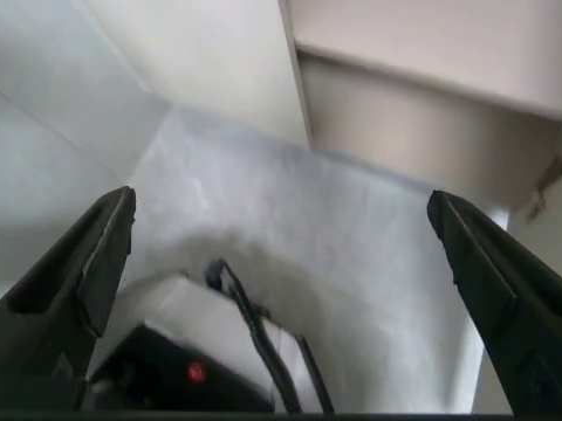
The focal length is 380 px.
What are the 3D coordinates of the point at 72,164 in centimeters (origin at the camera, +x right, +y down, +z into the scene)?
(-44.9, -10.0, 79.6)

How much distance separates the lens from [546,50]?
1.514ft

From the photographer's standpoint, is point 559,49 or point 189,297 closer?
point 559,49

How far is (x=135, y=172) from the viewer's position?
0.977 metres

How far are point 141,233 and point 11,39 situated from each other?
495 millimetres

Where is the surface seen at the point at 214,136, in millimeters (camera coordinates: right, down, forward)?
(-170, -192, 979)

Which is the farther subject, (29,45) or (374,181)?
(374,181)

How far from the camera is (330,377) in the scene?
2.626ft

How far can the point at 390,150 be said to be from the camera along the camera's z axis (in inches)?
27.16

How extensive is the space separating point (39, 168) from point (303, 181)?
22.38 inches

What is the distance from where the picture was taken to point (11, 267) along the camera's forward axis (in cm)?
76.5

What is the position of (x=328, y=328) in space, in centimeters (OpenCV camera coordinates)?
(10.1, 25.2, 82.5)

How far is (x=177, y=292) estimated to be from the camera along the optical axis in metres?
0.728

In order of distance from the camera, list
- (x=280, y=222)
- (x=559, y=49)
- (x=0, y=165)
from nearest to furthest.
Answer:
(x=559, y=49) < (x=0, y=165) < (x=280, y=222)

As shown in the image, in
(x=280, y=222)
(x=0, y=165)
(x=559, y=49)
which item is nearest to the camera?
(x=559, y=49)

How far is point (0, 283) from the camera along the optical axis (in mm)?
759

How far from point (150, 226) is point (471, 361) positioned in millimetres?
767

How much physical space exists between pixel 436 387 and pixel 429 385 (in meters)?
0.013

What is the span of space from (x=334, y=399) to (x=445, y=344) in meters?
0.250

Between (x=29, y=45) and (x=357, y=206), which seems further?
(x=357, y=206)

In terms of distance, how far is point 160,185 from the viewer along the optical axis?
0.975 metres

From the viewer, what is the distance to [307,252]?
0.875 metres

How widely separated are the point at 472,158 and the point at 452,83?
0.774 feet
